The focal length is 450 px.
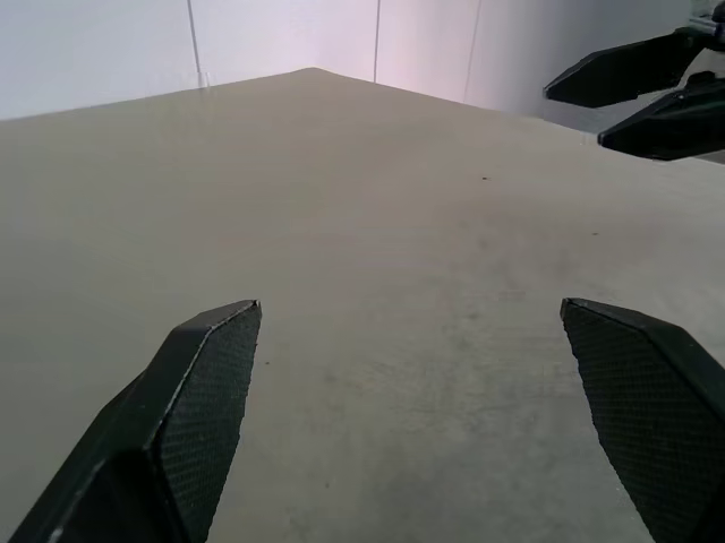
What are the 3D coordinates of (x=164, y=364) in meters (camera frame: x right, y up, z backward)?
(-0.030, -0.014, -0.068)

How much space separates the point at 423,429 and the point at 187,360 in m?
0.116

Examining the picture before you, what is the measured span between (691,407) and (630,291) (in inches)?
7.93

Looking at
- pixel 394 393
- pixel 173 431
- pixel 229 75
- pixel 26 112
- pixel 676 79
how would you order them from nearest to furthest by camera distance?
1. pixel 173 431
2. pixel 394 393
3. pixel 676 79
4. pixel 26 112
5. pixel 229 75

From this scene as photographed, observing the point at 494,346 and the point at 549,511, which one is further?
the point at 494,346

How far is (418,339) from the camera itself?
20.5 cm

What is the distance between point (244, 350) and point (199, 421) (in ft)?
0.082

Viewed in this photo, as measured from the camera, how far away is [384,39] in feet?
2.758

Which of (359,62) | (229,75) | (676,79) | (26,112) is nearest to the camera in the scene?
(676,79)

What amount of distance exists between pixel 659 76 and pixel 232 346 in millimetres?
265

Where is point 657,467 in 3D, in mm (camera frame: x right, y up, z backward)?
(47, -31, -69)

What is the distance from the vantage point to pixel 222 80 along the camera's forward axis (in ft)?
2.122

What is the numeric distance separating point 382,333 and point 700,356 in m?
0.147

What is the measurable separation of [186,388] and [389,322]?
0.154 metres

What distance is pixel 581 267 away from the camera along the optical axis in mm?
256

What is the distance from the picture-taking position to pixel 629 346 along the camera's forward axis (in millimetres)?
77

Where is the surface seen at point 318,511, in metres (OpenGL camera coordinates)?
(-0.013, -0.072, -0.134)

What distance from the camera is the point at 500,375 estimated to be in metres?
0.189

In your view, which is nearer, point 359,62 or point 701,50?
point 701,50

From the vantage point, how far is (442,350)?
0.657 feet

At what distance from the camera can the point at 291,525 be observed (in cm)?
13.0

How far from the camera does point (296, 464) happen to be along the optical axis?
147 mm

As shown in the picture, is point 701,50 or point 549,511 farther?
point 701,50
